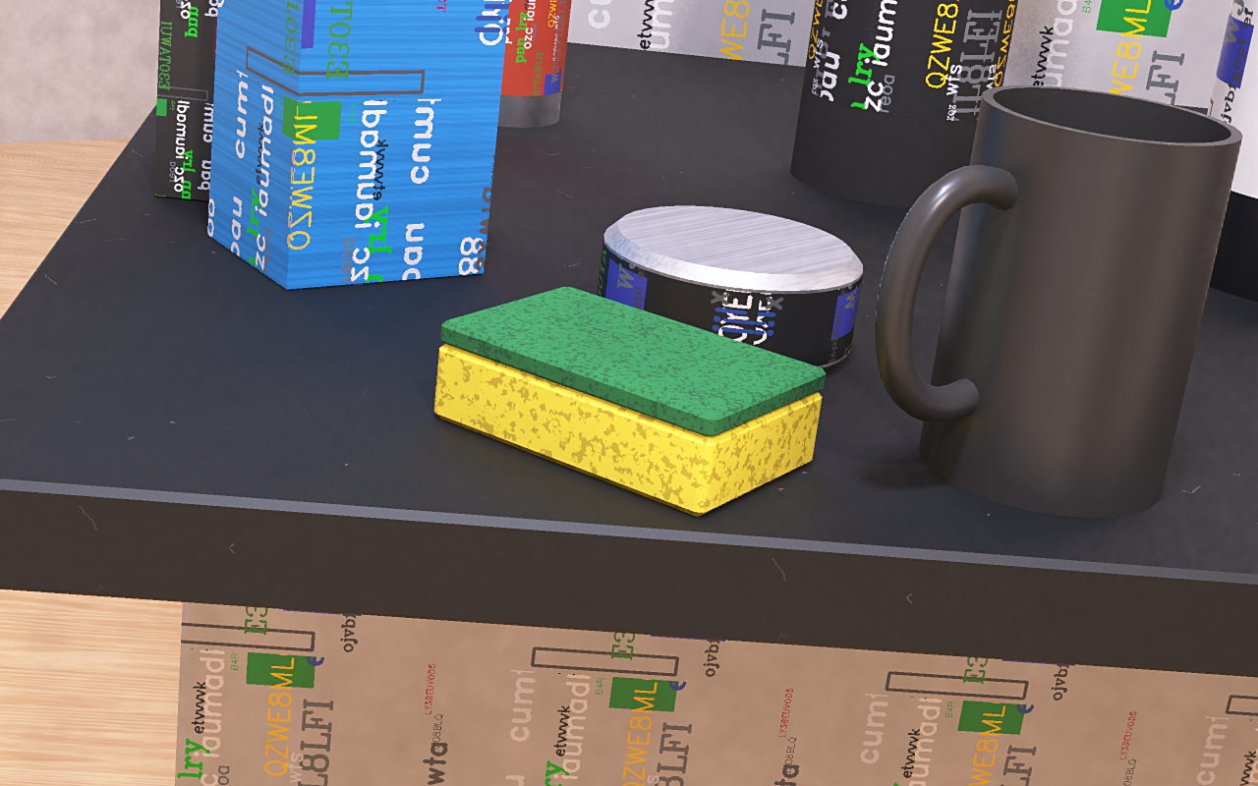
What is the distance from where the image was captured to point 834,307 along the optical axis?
2.005 feet

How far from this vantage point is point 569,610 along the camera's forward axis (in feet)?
1.633

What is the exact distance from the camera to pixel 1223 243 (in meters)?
0.776

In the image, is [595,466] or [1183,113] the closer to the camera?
[595,466]

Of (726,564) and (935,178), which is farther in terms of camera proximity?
(935,178)

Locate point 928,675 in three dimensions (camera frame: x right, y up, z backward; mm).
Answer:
(201, -190, -1312)

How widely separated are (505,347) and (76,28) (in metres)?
3.653

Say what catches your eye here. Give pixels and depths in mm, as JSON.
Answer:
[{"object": "sponge", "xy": [629, 397], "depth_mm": 506}, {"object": "can", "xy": [737, 277], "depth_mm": 596}]

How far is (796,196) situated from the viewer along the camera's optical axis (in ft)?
2.776

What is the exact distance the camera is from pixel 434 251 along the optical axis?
2.189 feet

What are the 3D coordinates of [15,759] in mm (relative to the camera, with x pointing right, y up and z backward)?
(-575, -344, -1826)

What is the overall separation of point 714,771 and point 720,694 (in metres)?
0.060

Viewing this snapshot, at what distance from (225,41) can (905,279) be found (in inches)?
10.75

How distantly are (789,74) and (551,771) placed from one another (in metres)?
0.501

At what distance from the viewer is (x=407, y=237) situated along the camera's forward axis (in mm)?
659

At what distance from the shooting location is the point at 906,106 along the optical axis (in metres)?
0.835

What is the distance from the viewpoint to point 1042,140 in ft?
1.665

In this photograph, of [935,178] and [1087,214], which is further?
[935,178]
